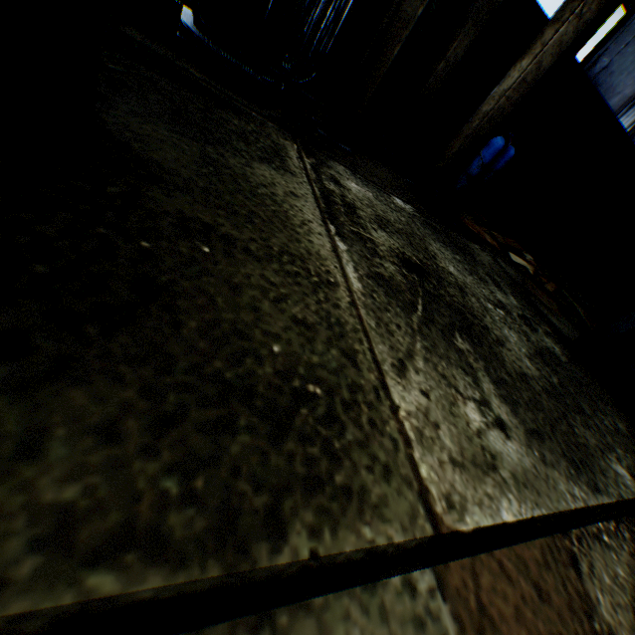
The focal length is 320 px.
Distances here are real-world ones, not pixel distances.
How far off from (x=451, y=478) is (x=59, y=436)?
1.53m

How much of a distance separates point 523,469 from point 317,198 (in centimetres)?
255

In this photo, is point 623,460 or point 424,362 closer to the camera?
point 424,362

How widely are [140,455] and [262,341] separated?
64 cm

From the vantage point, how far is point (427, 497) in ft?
4.42

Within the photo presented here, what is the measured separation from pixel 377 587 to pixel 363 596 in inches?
2.5

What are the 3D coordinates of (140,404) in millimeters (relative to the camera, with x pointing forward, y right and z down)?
(970, -537, 262)

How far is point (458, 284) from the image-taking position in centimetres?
359

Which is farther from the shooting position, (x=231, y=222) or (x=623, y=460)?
(x=623, y=460)

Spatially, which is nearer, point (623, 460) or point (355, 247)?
point (355, 247)

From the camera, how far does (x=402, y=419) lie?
1.58m

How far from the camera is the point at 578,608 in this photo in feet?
4.62

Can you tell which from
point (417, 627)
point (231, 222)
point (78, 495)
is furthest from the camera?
point (231, 222)

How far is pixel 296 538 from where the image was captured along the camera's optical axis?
964 mm

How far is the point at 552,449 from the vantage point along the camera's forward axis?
2247 mm

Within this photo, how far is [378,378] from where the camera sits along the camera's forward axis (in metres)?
1.69

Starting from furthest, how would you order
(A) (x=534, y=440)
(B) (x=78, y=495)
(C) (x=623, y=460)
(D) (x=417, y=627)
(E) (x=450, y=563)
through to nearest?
(C) (x=623, y=460) > (A) (x=534, y=440) > (E) (x=450, y=563) > (D) (x=417, y=627) > (B) (x=78, y=495)

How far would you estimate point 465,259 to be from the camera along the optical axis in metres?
4.57

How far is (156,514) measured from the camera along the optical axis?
822mm

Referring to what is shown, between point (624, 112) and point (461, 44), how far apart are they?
22426 mm

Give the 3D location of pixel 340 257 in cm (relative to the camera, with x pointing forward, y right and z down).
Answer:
(239, 18, -46)

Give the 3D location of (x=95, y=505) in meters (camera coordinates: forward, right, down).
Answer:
(0.77, -0.54, 0.45)

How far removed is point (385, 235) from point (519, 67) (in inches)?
154
